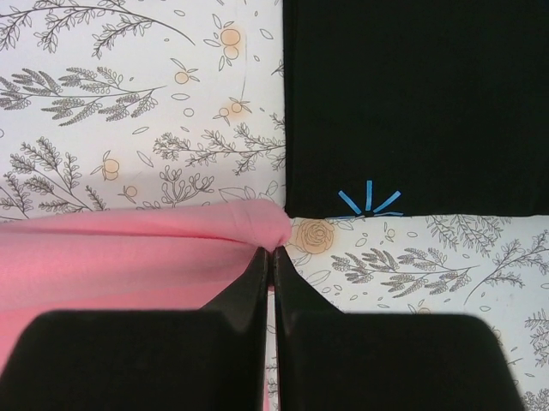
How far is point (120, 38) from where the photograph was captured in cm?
21.3

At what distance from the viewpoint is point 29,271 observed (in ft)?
0.610

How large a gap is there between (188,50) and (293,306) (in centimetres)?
19.7

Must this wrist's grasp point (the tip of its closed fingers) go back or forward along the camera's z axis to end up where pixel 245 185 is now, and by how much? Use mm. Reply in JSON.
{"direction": "forward", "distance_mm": 79}

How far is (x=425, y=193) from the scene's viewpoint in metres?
0.226

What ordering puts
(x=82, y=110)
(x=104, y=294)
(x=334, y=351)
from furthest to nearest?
(x=82, y=110) > (x=104, y=294) > (x=334, y=351)

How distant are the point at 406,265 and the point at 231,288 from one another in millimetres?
187

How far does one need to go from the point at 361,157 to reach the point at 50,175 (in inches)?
7.84

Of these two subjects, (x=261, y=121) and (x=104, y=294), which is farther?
(x=261, y=121)

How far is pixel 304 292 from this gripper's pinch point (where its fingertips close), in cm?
5.8

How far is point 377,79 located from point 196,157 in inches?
5.05

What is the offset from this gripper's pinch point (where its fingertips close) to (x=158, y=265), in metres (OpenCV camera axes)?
(-0.061, 0.011, 0.031)

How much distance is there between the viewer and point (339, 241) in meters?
0.238

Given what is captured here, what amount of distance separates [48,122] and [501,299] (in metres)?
0.345

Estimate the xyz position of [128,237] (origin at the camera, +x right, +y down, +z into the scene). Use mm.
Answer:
(-79, 15, 181)

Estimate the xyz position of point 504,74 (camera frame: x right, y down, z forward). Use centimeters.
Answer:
(15.5, -9.1, 22.5)

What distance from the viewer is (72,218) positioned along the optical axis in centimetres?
19.1

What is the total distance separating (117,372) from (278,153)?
8.15 inches

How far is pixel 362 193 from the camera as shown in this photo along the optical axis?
0.718 ft

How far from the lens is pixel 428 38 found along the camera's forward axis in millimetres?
220

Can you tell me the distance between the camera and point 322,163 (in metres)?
0.217

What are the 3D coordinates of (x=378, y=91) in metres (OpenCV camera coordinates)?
(0.068, -0.077, 0.219)

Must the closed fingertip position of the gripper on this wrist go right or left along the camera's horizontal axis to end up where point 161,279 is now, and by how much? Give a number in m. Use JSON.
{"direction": "left", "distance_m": 0.061}

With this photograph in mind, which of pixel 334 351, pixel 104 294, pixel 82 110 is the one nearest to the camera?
pixel 334 351

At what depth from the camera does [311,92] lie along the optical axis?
21.5cm

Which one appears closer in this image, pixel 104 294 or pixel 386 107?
pixel 104 294
